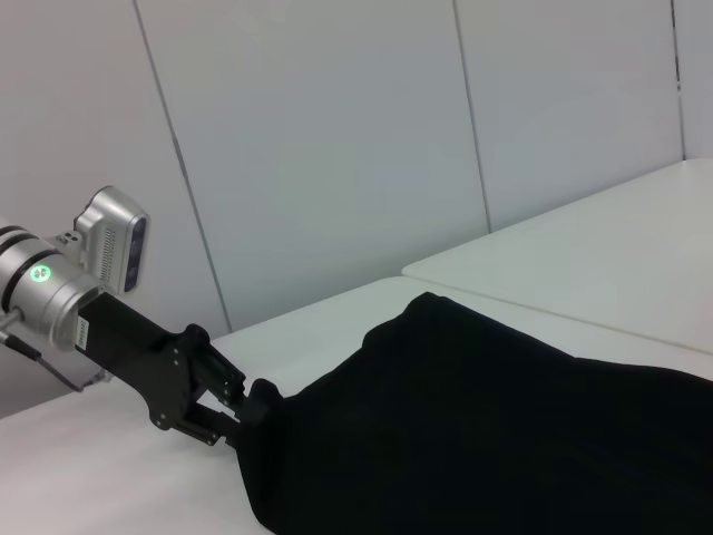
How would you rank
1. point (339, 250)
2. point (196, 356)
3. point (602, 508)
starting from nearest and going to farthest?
1. point (602, 508)
2. point (196, 356)
3. point (339, 250)

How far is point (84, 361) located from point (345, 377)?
1.197 ft

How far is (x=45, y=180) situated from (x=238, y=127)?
0.217 metres

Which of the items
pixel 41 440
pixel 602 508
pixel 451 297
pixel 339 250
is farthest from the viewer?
pixel 339 250

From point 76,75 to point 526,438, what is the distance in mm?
589

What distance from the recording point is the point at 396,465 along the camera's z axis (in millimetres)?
430

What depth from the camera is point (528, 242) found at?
0.853m

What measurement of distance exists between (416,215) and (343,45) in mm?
238

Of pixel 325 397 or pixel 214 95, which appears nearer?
pixel 325 397

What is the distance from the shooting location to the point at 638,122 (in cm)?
103.5

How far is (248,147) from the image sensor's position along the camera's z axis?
0.804 meters

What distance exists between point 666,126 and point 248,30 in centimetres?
66.6

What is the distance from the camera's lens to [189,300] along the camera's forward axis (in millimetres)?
810

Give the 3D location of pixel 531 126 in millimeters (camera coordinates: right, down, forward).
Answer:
(239, -202, 958)

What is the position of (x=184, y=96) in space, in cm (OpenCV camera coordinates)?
(-20.1, -19.5, 76.5)

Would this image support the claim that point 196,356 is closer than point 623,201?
Yes

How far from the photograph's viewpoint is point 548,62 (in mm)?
950

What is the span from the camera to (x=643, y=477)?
1.199ft

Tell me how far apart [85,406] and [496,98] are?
64.0cm

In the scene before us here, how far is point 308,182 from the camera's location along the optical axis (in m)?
0.841

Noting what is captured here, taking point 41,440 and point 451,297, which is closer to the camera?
point 41,440

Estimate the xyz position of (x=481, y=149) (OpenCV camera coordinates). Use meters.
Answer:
(0.164, -0.165, 0.933)

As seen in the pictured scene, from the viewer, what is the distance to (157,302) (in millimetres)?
795
